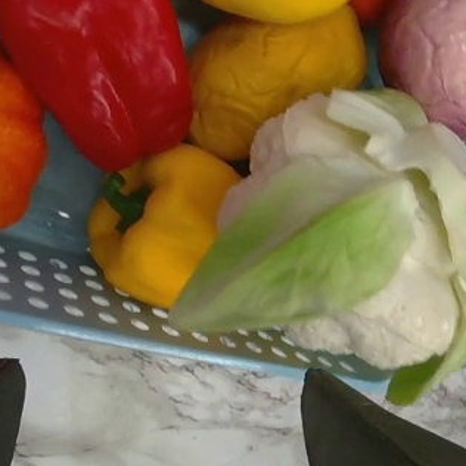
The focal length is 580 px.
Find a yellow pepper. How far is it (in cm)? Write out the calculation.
Location: (154, 220)
Edge pixels: (121, 290), (193, 146)
Span in pixels = √((193 - 121)² + (290 - 146)²) = 161 px
Actual span ≈ 6.8 cm
Distance from the camera = focal length · actual span / span in pixels = 580 · 6.8 / 161 = 24.5 cm
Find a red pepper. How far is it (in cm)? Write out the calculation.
Location: (81, 16)
Edge pixels: (15, 67), (179, 31)
Span in pixels = √((179 - 15)² + (67 - 31)²) = 168 px
Actual span ≈ 5.9 cm
Distance from the camera = focal length · actual span / span in pixels = 580 · 5.9 / 168 = 20.4 cm
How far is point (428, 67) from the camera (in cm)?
22.8
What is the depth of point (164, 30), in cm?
20.2
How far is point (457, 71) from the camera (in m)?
0.226
